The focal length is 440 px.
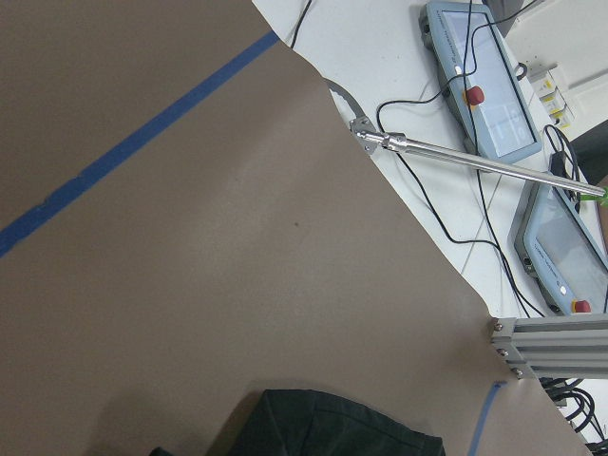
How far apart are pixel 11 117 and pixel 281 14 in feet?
1.282

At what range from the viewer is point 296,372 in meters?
0.319

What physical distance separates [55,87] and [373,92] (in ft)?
1.481

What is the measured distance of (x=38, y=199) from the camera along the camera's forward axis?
241 mm

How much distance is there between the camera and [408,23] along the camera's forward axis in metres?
0.716

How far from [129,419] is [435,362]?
27.6cm

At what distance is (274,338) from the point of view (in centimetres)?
31.3

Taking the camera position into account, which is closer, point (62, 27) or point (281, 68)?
point (62, 27)

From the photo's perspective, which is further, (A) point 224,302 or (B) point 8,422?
(A) point 224,302

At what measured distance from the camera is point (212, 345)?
28.4 centimetres

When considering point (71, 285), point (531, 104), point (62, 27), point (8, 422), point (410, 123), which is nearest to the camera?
point (8, 422)

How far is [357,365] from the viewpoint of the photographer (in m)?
0.354

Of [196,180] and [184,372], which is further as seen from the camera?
[196,180]

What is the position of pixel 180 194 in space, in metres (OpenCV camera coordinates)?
(-0.082, -0.024, 0.292)

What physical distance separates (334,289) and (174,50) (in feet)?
0.704

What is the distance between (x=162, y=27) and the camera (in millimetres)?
311

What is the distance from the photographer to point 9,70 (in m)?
0.245

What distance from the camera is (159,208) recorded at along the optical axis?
281mm

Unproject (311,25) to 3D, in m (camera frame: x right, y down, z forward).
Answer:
(0.009, -0.267, 0.574)

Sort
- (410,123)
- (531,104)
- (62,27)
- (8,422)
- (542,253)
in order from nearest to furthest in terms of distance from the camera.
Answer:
1. (8,422)
2. (62,27)
3. (410,123)
4. (542,253)
5. (531,104)

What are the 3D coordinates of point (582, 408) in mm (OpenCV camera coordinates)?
(387, 248, 610)

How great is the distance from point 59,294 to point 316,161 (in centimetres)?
21.9

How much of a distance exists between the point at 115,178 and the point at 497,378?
418 mm
